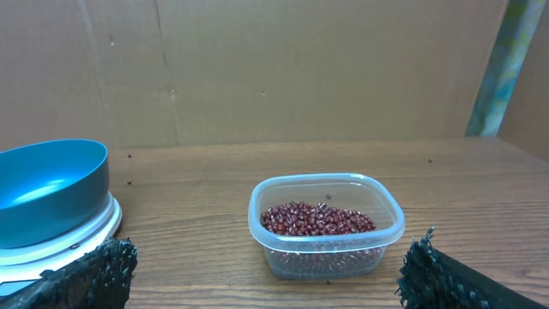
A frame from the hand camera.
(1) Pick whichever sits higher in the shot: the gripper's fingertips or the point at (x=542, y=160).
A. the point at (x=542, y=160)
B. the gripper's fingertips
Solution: A
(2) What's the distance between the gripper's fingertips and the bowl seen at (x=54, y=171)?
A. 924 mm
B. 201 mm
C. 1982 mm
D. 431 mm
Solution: D
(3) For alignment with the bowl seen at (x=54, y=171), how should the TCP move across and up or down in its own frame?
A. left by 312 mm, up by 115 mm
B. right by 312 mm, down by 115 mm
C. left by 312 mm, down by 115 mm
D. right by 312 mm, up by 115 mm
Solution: C
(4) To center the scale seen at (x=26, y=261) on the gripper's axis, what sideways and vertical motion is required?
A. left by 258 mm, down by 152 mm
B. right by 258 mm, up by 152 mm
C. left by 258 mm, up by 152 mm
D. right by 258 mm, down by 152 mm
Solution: A
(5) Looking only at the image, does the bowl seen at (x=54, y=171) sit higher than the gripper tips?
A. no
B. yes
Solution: B
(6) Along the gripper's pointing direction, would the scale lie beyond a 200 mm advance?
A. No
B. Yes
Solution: A
